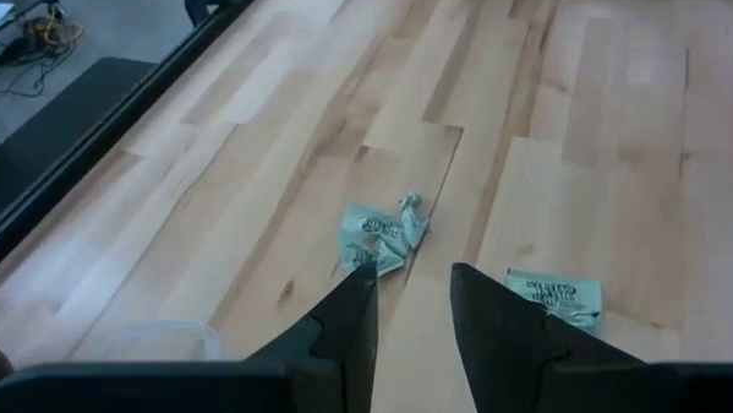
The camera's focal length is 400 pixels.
1. Is the distance from the camera to the point at [447, 107] smaller than the distance from the camera to the crumpled packet seen at [378, 233]? (yes/no)
No.
2. Which sits in front relative to the camera, the point at [503, 275] or the point at [387, 146]?
The point at [503, 275].
3. Hey, which is nearer the camera, the point at [614, 310] or the point at [587, 170]?
The point at [614, 310].
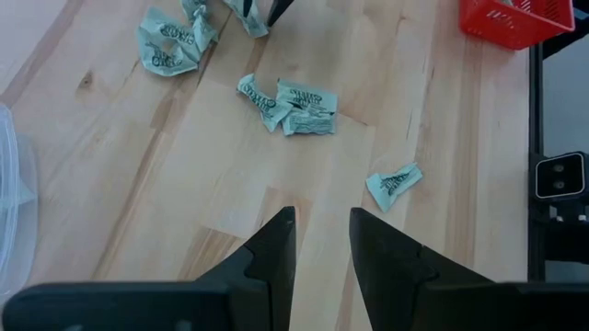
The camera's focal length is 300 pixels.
4. Is the distance from the camera to the point at [223, 268] smaller than the distance from the camera to the loose packet seen at [394, 182]? (yes/no)
Yes.
5. Which sits in front relative to the camera, the point at [144, 114] or the point at [526, 130]?
The point at [144, 114].
6. Hey, which is nearer the camera, the point at [45, 199] or the point at [563, 55]?
The point at [45, 199].
